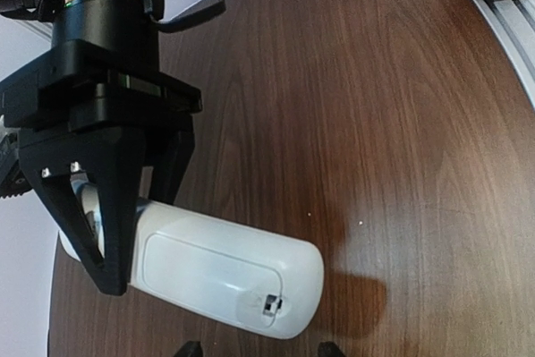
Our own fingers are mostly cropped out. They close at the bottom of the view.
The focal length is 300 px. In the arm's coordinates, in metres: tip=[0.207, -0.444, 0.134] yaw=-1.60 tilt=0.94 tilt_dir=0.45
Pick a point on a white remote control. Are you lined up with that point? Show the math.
White remote control: pixel (223, 272)
Spot straight below the gripper: (354, 331)
Gap right in the picture: about -0.019 m
Gap up in the picture: about 0.031 m
Picture right, in the arm's axes = (cos(yaw), sin(yaw)) = (cos(-1.60), sin(-1.60)) = (-0.029, -1.000)
Picture up, in the arm's axes = (-sin(yaw), cos(yaw)) = (1.000, -0.029)
Move = gap right * picture right + gap up * picture up = -0.019 * (-0.029, -1.000) + 0.031 * (1.000, -0.029) = (0.032, 0.018) m
Target = tip + move = (0.207, -0.444) + (0.032, 0.018) = (0.239, -0.426) m
Distance to move = sqrt(0.032^2 + 0.018^2) = 0.037 m
Lined up (within 0.02 m)? 0.037 >= 0.02, so no
